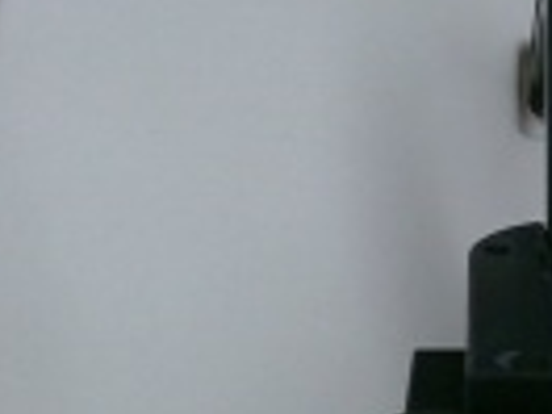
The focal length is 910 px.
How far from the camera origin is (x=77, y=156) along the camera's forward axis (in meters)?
0.131

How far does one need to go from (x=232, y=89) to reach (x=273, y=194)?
1.7cm

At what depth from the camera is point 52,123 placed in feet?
0.440

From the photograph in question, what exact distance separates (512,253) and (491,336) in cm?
1.9

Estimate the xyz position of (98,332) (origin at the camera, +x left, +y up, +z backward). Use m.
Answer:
(0.021, -0.016, -0.120)

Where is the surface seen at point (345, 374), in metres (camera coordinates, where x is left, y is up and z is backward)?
(-0.009, -0.021, -0.116)

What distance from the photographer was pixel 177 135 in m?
0.131

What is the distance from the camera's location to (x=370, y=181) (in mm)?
126

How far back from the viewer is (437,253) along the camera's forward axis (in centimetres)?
12.1

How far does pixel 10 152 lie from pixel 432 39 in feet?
0.198

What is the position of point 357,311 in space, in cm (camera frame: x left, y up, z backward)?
(-1.1, -1.4, -11.9)

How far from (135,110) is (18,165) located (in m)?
0.017

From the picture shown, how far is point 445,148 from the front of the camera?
0.127 m

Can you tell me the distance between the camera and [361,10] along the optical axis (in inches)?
5.42

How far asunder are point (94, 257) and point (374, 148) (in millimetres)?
40

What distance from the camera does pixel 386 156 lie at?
12.7 centimetres

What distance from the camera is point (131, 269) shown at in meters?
0.124
